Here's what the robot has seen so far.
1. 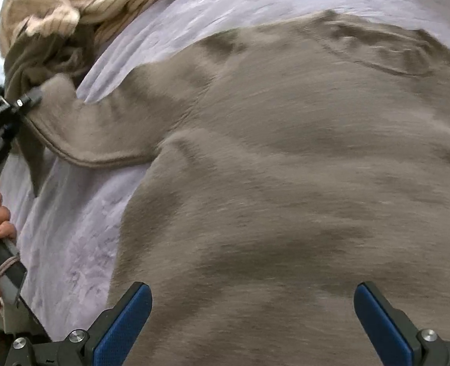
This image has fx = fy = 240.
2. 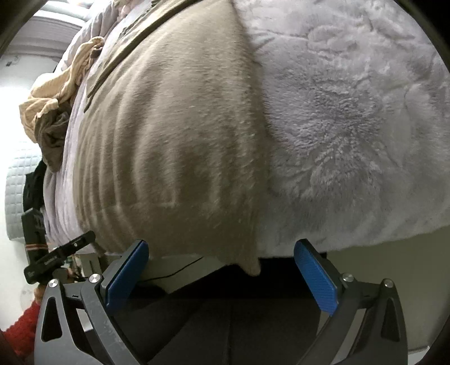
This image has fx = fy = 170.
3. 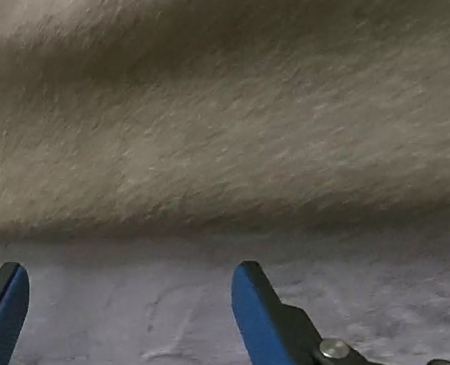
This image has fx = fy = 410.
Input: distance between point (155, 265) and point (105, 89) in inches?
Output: approx. 2.8 inches
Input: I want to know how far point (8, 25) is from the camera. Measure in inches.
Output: approx. 6.3 inches
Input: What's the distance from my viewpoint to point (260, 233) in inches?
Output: approx. 5.4 inches
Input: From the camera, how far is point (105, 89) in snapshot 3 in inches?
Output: approx. 5.9 inches
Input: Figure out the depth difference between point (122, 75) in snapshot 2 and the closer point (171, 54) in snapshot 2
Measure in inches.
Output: approx. 2.4 inches
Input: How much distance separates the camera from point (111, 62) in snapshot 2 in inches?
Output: approx. 8.1 inches
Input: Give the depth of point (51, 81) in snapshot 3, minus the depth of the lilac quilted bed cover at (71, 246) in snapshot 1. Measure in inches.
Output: -2.2 inches
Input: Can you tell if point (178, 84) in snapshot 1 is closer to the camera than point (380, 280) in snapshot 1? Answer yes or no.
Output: no
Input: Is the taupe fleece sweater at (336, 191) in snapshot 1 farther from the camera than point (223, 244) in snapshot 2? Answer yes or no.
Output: yes
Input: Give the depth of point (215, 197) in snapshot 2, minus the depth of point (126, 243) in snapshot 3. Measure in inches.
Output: -2.5 inches
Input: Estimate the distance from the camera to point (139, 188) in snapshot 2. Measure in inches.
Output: approx. 4.9 inches
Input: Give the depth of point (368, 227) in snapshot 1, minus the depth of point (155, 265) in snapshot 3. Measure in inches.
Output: -1.2 inches
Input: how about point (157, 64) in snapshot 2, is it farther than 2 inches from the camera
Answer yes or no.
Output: yes
